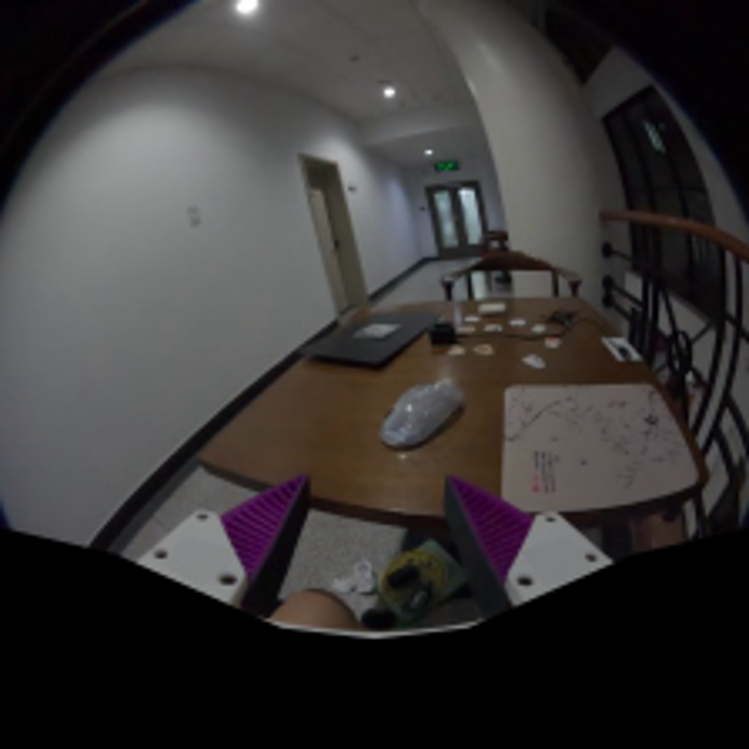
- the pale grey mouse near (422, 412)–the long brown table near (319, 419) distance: 11.5cm.
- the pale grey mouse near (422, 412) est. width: 4.3cm.
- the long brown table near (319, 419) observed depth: 30.4cm.
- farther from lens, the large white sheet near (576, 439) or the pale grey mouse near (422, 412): The pale grey mouse.
